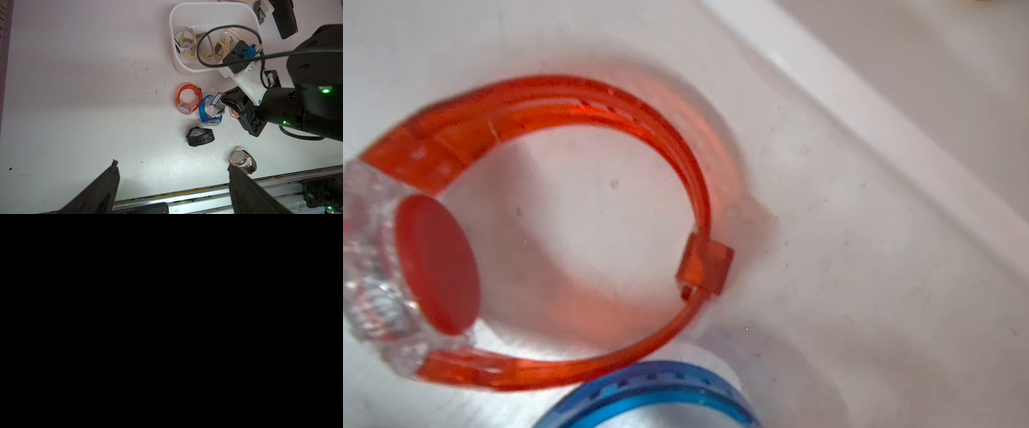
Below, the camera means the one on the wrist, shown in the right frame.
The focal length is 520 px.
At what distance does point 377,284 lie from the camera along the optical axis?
0.115m

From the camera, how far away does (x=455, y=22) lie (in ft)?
0.486

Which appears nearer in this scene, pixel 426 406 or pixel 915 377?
pixel 915 377

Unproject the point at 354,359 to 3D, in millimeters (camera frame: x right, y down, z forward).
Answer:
(-82, 36, 150)

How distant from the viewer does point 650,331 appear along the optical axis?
0.443 ft

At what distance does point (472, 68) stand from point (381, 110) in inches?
0.96

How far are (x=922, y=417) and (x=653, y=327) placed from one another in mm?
74

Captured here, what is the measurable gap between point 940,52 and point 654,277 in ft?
0.295

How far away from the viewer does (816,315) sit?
5.03 inches

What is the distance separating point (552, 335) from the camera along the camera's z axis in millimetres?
140

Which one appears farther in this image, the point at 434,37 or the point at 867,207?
the point at 434,37

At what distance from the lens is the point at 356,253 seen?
0.378 feet

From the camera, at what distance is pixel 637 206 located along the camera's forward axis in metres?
0.137

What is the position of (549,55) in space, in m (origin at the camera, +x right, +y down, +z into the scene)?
(-0.031, -0.035, 0.143)

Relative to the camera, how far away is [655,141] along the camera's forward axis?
0.439 feet

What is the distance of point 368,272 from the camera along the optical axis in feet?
0.376

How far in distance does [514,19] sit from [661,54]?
0.036 m

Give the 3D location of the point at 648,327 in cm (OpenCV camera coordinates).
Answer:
(-0.8, 2.8, 13.5)

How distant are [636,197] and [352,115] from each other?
72mm

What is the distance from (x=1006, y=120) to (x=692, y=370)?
98 millimetres
